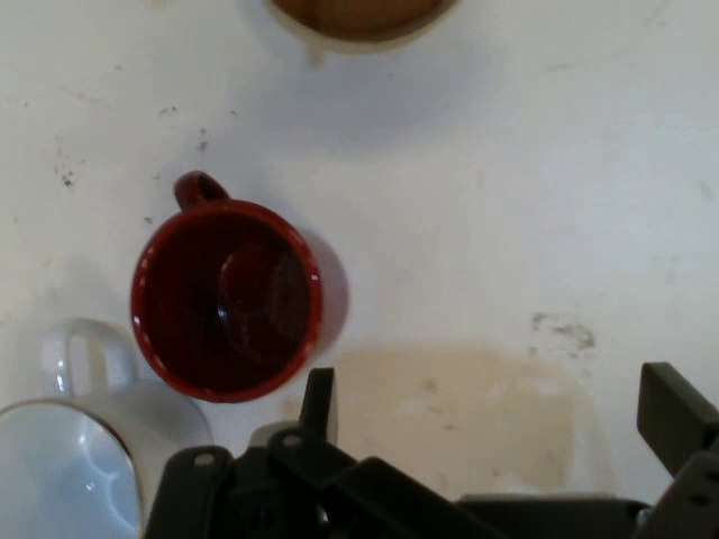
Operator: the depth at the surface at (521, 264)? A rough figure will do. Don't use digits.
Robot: Thirty-nine centimetres.
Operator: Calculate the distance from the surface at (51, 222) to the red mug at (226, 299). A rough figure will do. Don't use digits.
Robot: Thirteen centimetres.
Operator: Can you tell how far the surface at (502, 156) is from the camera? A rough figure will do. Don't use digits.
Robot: Thirty-nine centimetres.
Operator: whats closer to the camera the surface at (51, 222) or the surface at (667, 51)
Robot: The surface at (667, 51).
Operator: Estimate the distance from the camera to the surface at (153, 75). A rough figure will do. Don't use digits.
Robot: Forty-four centimetres.
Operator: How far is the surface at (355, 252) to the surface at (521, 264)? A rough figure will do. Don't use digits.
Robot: Ten centimetres.
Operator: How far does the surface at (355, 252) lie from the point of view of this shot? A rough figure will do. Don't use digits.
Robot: Forty-one centimetres.
